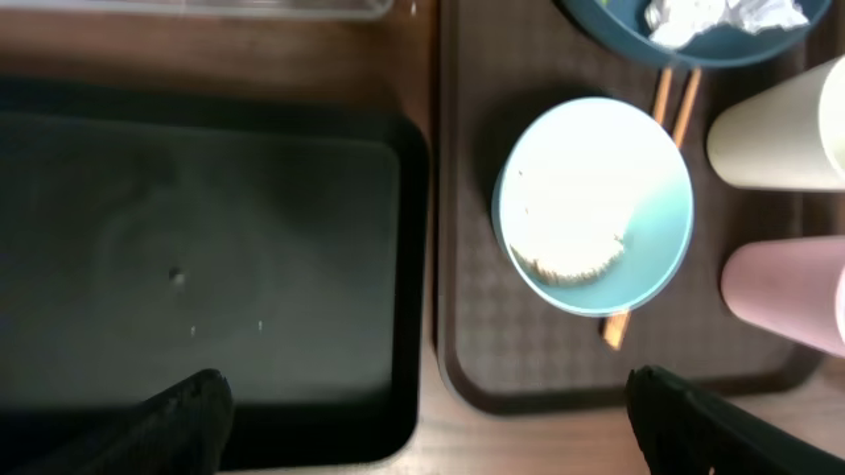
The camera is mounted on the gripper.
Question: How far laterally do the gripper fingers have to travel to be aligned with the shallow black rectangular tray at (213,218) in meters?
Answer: Lining my fingers up with the shallow black rectangular tray at (213,218) takes a sideways move of 0.119 m to the left.

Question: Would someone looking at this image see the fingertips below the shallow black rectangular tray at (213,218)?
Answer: Yes.

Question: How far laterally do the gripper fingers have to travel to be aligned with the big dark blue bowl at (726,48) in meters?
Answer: Lining my fingers up with the big dark blue bowl at (726,48) takes a sideways move of 0.178 m to the right.

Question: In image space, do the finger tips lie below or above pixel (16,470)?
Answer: The finger tips appear above pixel (16,470) in the photo.

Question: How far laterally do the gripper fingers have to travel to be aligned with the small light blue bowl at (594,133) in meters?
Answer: Lining my fingers up with the small light blue bowl at (594,133) takes a sideways move of 0.104 m to the right.

